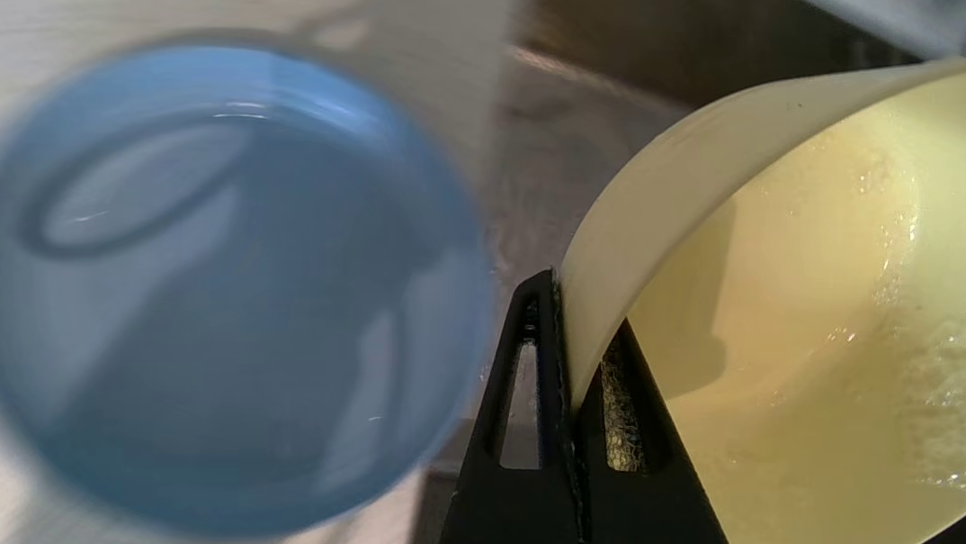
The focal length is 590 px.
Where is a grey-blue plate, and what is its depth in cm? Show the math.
Pixel: (228, 308)
Endpoints: (206, 533), (248, 49)
Apparent size = √((248 - 206)² + (533 - 49)²) = 486 px
Actual size ≈ 20.9 cm
Distance = focal length × actual size / apparent size = 590 × 20.9 / 486 = 25.4 cm
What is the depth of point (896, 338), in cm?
15.6
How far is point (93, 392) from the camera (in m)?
0.245
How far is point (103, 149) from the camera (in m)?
0.229
